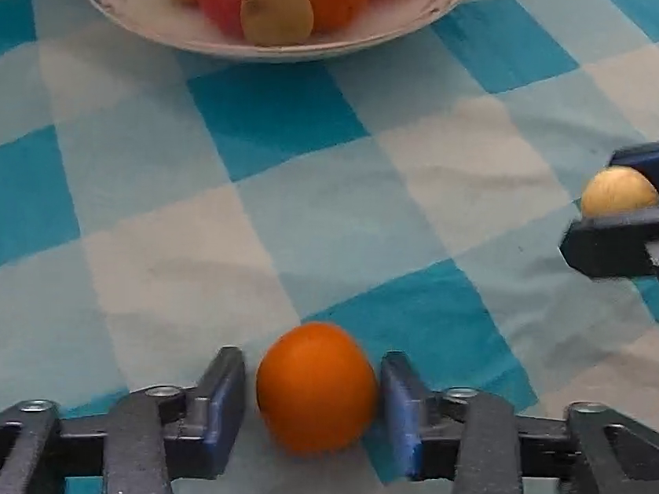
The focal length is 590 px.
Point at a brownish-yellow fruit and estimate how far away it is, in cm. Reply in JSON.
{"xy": [276, 12], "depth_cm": 19.3}
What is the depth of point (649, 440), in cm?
7.8
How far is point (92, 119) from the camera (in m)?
0.210
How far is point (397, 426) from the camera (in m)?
0.116
